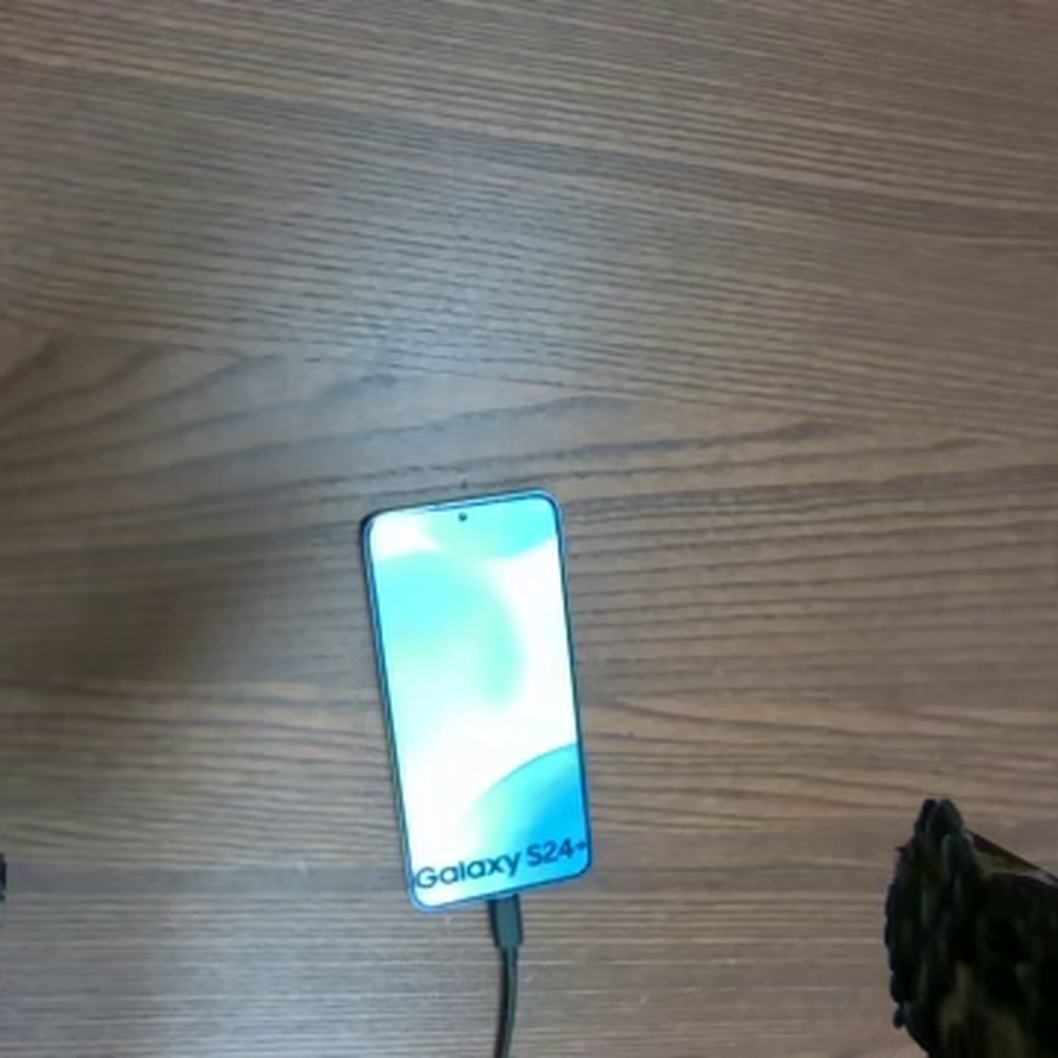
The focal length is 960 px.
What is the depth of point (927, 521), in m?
0.412
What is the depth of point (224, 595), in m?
0.352
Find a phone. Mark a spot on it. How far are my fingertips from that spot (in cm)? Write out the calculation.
Where the fingertips would meet: pixel (443, 869), depth: about 9.5 cm
Phone: pixel (462, 556), depth: about 36.0 cm
Forward = object depth - fingertip depth = 36.0 - 9.5 = 26.5 cm
Right of the fingertips: about 0.5 cm
Down from the fingertips: about -2.4 cm
Total distance = sqrt(forward^2 + right^2 + down^2) = sqrt(26.5^2 + 0.5^2 + (-2.4)^2) = 26.6 cm
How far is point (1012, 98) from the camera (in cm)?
39.9
